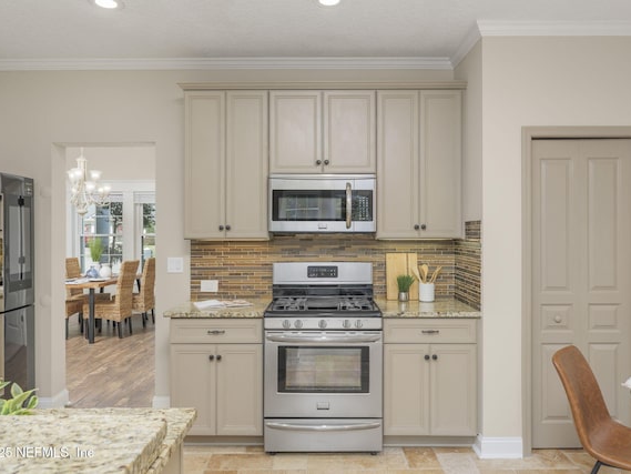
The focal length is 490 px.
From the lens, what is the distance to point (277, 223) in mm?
3362

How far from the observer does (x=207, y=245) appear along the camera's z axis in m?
3.70

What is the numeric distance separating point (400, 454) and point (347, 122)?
2.18 metres

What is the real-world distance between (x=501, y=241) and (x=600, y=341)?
2.91 feet

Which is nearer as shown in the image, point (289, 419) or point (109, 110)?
point (289, 419)

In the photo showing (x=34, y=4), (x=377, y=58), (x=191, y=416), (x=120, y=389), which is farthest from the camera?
(x=120, y=389)

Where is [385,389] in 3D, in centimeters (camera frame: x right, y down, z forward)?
(44, 95, 307)

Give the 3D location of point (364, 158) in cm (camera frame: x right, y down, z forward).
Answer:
(34, -54, 338)

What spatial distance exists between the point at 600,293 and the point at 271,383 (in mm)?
2126

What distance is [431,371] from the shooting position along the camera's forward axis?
3067mm

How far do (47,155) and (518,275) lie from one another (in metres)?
3.41

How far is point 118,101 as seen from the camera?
3.67 m

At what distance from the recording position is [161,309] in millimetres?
3676

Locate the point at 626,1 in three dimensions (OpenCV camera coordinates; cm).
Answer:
(172, -130, 269)

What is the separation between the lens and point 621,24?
2.95m

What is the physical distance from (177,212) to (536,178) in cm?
248

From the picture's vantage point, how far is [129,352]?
560 centimetres

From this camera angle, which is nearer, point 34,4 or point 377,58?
point 34,4

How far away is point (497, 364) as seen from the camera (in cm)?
301

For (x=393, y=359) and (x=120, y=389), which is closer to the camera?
(x=393, y=359)

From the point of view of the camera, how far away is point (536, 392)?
121 inches

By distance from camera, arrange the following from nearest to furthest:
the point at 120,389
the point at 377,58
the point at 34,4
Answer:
the point at 34,4, the point at 377,58, the point at 120,389

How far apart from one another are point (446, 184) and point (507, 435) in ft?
5.40
